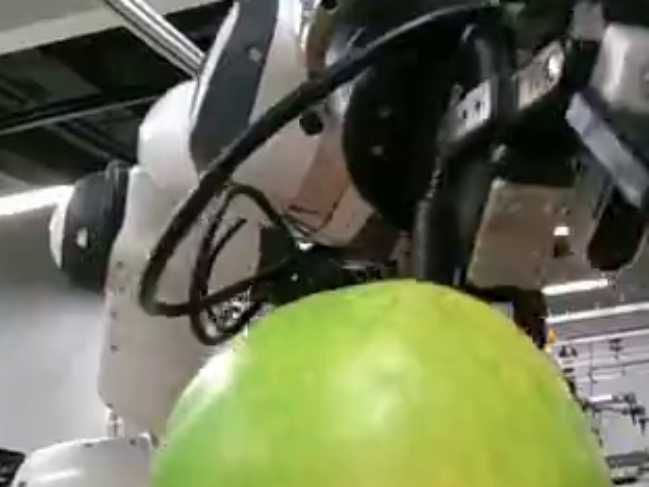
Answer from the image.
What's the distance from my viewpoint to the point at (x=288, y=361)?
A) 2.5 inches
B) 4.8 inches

B

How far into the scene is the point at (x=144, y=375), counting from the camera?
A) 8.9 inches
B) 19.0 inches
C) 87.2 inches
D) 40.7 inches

B

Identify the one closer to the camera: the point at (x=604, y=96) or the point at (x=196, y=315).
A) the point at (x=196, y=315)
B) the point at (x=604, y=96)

B

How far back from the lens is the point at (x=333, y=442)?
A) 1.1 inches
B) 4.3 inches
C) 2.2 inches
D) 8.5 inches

B

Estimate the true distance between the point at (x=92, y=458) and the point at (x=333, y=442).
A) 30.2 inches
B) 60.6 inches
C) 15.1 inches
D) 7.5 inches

A

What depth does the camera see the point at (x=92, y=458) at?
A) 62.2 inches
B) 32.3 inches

B

